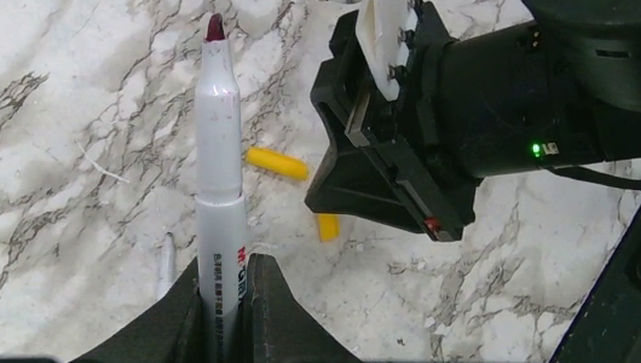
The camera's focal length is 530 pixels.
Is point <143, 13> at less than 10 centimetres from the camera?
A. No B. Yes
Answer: A. No
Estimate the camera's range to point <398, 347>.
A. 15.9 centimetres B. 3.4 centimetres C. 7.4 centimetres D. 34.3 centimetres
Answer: D. 34.3 centimetres
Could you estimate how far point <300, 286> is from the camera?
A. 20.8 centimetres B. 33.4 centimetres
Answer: B. 33.4 centimetres
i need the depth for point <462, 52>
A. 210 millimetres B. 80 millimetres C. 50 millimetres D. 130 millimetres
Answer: A. 210 millimetres
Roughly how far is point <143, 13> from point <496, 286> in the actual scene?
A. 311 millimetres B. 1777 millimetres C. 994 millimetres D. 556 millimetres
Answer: A. 311 millimetres
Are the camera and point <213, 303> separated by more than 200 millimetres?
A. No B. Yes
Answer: A. No
